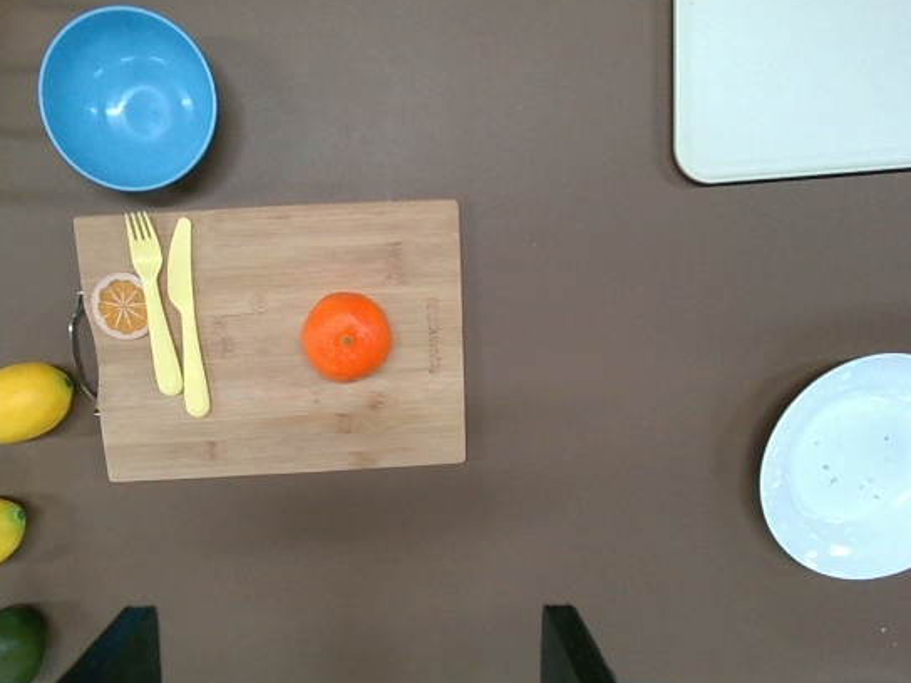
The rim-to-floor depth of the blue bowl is 0.040 metres.
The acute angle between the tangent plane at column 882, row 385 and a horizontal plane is 20°.
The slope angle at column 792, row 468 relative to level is 18°.
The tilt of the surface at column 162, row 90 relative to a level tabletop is 12°.
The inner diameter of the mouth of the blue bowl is 0.123 metres.
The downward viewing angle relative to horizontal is 79°.
